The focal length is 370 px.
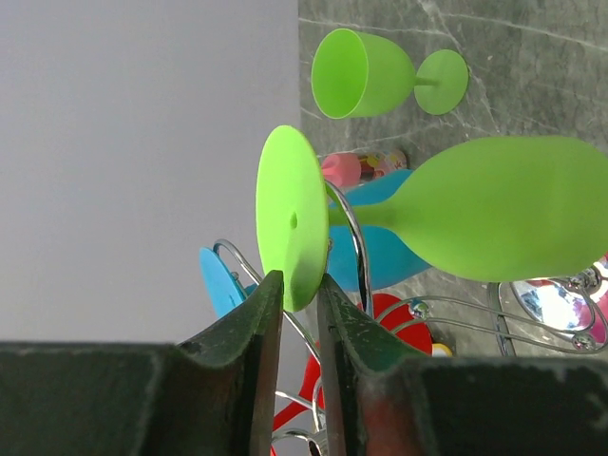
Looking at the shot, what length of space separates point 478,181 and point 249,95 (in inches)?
21.10

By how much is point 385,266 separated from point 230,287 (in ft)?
0.353

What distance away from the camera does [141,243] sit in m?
0.579

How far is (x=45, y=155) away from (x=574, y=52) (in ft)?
1.997

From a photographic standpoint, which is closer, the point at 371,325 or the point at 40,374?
the point at 40,374

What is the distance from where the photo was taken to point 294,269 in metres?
0.145

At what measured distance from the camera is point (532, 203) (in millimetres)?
158

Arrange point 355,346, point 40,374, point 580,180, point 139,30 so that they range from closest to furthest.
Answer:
point 40,374 → point 355,346 → point 580,180 → point 139,30

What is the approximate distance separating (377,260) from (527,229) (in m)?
0.109

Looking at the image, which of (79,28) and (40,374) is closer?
(40,374)

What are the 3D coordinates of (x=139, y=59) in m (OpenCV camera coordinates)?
(-0.232, -0.242, 0.521)

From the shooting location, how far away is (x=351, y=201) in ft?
0.894

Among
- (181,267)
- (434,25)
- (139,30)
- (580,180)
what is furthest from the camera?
(181,267)

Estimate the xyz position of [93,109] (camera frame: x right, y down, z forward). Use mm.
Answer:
(-286, -165, 503)

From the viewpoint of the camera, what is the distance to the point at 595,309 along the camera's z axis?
34.4 centimetres

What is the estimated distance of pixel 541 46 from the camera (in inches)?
14.10

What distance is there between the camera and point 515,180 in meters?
0.163

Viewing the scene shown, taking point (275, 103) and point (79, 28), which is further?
point (275, 103)

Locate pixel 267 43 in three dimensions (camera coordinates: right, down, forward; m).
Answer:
(-0.060, -0.317, 0.627)

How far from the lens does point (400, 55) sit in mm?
362

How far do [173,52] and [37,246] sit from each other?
33.4 cm

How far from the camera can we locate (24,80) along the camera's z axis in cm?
45.3

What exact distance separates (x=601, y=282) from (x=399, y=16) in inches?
15.22
